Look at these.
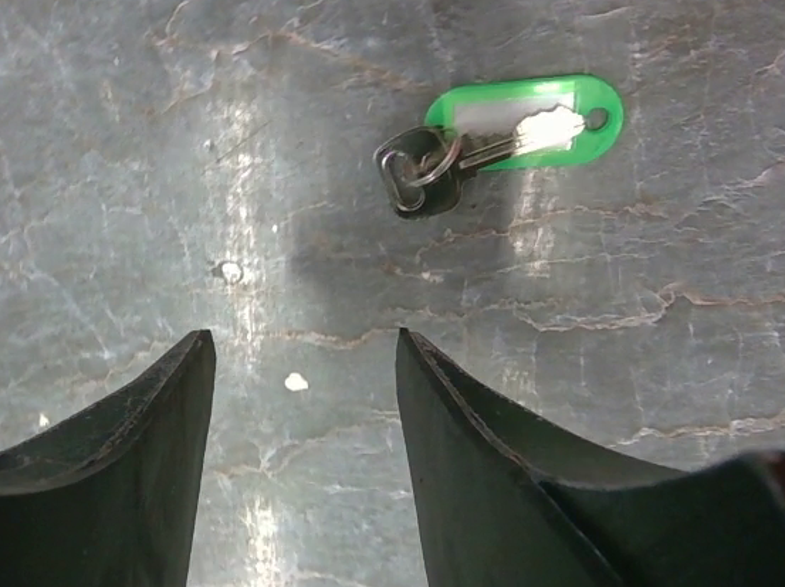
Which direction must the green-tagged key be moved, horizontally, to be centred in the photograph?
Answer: left
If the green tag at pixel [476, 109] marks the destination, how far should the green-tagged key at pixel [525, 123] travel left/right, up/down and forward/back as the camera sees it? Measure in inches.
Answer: left 0.5 inches / up 0.2 inches / forward 0.1 inches
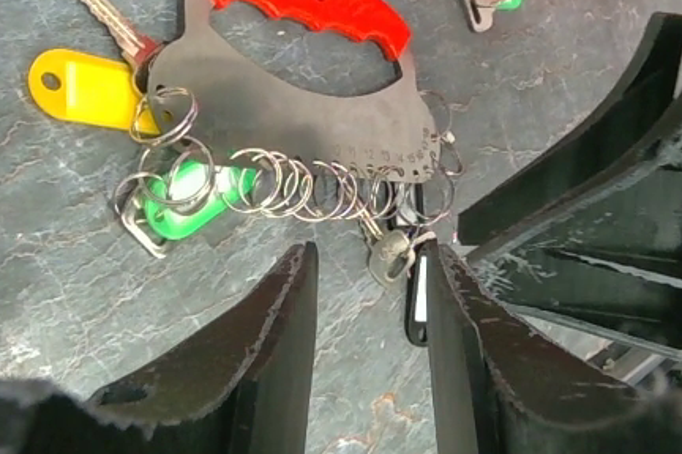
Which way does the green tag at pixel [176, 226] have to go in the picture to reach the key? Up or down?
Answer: up
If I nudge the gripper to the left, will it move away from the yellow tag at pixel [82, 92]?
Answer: no
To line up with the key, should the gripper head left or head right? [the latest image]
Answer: left
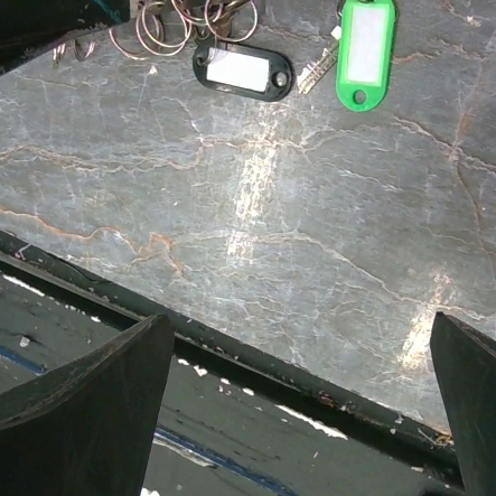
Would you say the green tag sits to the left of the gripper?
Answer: no
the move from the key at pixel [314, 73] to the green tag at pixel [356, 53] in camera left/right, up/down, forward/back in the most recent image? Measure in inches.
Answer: right 0.7 inches / up 0.2 inches / back 0.4 inches
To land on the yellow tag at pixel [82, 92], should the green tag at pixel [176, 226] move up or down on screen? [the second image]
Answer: up
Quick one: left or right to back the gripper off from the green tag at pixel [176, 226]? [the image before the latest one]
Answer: right
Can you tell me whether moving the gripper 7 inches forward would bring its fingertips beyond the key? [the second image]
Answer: yes
